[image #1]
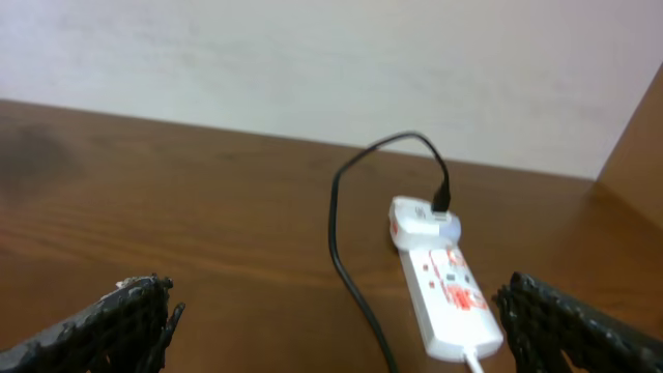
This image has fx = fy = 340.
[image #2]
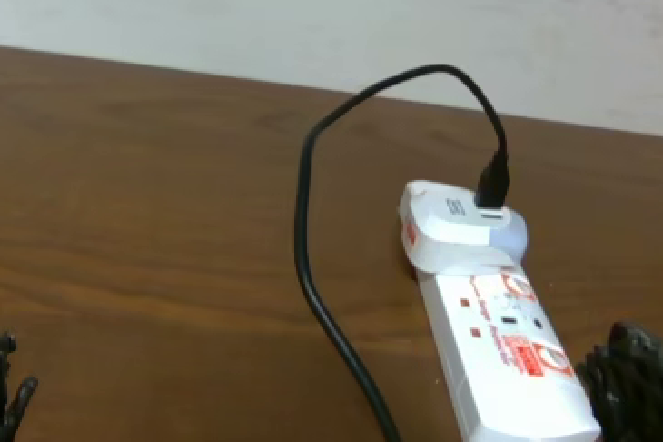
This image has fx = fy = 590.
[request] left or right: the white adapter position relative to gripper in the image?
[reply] right
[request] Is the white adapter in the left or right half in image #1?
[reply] right
